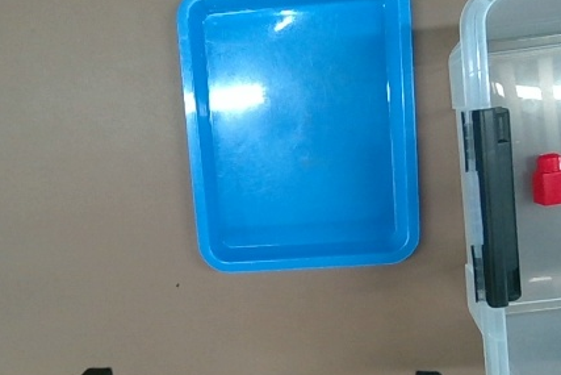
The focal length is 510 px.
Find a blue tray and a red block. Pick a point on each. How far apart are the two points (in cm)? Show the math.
Blue tray: at (296, 65), depth ≈ 60.3 cm
Red block: at (552, 182), depth ≈ 57.4 cm
Difference across the image ≈ 32.2 cm
Depth difference = 60.3 - 57.4 = 2.9 cm
Distance = √(difference across the image² + depth difference²) = √(32.2² + 2.9²) = 32.3 cm
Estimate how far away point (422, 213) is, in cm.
62.1
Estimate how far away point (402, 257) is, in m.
0.61
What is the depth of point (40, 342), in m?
0.67
